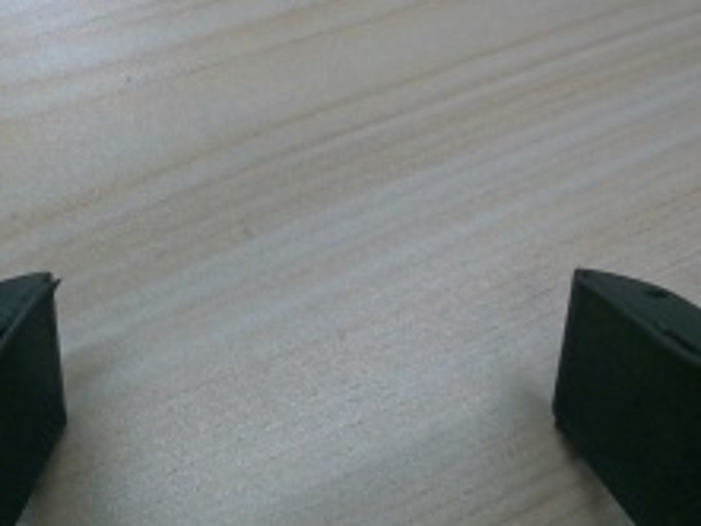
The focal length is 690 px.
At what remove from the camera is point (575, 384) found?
0.092 meters

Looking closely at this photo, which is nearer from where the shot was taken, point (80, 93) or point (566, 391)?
point (566, 391)

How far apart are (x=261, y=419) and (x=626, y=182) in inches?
3.22

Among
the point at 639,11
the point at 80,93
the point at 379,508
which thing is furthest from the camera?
the point at 639,11

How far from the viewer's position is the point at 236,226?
0.398 feet

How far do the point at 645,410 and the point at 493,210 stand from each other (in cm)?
5.6

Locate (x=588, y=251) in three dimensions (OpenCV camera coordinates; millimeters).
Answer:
(41, -2, 128)

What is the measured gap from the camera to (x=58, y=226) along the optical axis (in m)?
0.117

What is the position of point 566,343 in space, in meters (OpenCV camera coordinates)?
(0.027, 0.010, 0.094)

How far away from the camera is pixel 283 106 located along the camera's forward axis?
136 mm

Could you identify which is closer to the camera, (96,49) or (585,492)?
(585,492)

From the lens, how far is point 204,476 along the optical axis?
0.100m

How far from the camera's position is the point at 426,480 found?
104mm

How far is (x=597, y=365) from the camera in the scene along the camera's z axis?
0.287ft

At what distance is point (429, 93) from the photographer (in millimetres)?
142

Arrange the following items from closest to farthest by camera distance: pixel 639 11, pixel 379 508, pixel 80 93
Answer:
1. pixel 379 508
2. pixel 80 93
3. pixel 639 11

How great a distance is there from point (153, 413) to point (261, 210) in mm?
41

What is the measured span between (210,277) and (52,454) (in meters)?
0.038

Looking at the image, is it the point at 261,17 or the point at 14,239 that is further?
the point at 261,17

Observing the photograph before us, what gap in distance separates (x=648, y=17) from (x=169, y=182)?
0.111 metres

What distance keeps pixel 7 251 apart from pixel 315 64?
0.071 m

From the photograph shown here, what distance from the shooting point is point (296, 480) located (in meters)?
0.102

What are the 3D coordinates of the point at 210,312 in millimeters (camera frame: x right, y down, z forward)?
(-23, 8, 113)
